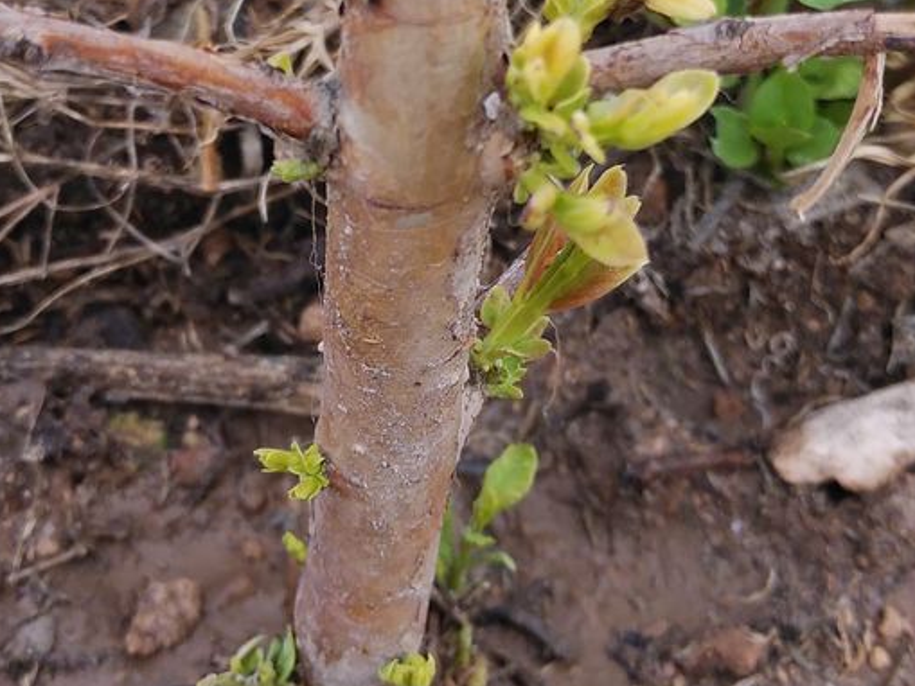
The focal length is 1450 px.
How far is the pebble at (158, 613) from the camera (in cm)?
44.2
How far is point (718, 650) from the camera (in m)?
0.44
